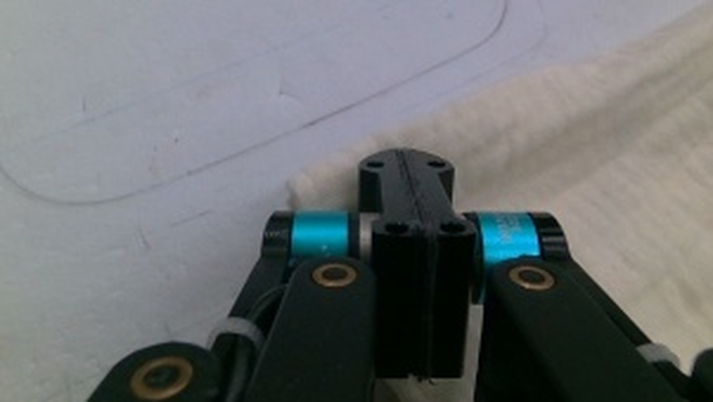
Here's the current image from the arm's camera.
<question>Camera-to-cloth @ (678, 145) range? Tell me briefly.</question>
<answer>Roughly 129 millimetres from the viewpoint.</answer>
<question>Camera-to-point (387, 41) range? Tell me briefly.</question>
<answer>Roughly 137 millimetres from the viewpoint.</answer>
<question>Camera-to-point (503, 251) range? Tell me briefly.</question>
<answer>Roughly 80 millimetres from the viewpoint.</answer>
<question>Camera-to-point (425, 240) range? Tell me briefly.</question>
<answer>Roughly 77 millimetres from the viewpoint.</answer>
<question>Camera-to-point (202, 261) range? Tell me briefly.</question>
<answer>Roughly 108 millimetres from the viewpoint.</answer>
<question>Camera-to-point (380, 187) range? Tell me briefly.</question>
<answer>Roughly 89 millimetres from the viewpoint.</answer>
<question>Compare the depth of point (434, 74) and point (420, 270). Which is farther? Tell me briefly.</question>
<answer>That's point (434, 74).</answer>
